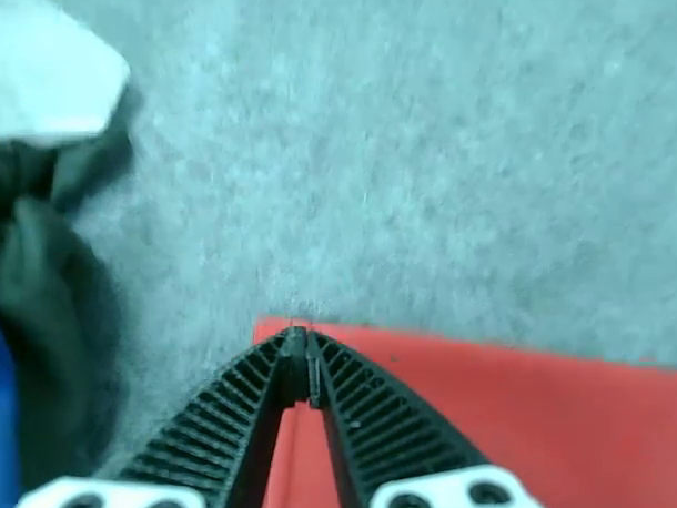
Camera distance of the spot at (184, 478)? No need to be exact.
0.08 m.

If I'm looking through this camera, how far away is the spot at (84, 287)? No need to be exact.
0.18 m.

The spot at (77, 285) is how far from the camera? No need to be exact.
0.17 m.

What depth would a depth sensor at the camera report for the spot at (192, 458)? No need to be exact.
0.08 m.

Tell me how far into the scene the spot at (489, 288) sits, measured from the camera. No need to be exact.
0.20 m.

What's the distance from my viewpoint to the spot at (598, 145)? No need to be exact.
0.22 m.

